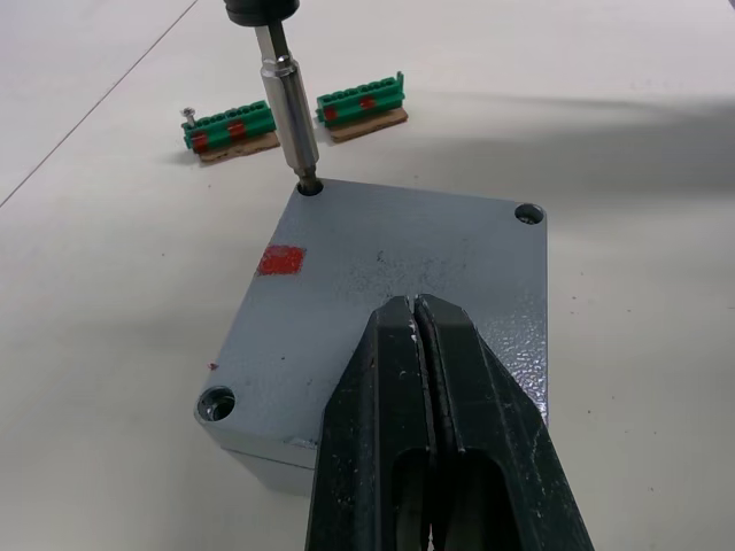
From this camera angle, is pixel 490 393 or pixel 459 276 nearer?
pixel 490 393

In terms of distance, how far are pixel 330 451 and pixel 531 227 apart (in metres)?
0.083

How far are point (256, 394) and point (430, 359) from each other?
0.040m

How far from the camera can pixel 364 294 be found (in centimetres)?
10.7

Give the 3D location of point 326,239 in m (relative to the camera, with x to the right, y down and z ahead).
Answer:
(-0.011, -0.009, 0.117)

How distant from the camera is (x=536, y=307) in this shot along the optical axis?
105 millimetres

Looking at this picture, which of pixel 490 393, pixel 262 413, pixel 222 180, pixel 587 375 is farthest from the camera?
pixel 222 180

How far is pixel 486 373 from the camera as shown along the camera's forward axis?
0.067 meters

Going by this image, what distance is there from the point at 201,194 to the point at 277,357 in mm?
130

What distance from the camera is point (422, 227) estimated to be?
0.119 meters

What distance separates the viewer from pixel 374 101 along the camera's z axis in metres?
0.220

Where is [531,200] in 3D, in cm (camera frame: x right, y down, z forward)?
(6.7, -3.1, 18.5)

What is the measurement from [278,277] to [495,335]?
0.053m

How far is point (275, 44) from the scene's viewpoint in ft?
0.309

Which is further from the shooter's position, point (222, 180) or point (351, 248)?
point (222, 180)

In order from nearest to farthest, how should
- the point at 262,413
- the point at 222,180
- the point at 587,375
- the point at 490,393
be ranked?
the point at 490,393 → the point at 262,413 → the point at 587,375 → the point at 222,180

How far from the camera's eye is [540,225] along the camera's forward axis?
4.62 inches

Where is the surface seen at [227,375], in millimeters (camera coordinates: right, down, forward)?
(-30, 22, 95)

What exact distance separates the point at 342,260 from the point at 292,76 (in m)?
0.044

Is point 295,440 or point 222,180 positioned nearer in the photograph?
point 295,440

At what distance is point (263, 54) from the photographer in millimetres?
98

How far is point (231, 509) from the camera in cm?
11.5

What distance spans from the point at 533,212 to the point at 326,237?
56 mm
